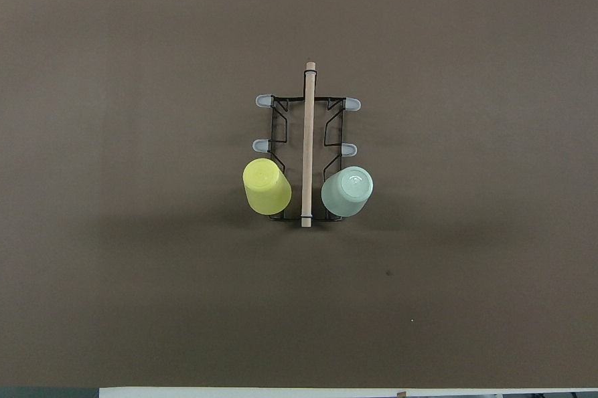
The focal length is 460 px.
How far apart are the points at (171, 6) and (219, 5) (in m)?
0.094
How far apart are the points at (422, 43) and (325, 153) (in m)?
0.286
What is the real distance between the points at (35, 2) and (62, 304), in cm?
57.5
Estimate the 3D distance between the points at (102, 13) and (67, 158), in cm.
28.8
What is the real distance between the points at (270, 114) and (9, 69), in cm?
50.7
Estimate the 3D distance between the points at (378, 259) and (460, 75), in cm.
38.3
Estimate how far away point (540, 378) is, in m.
0.815
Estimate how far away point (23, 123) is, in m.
0.870
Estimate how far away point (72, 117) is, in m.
0.865
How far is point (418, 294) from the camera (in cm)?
83.1
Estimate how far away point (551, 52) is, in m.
0.879
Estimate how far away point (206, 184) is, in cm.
85.2
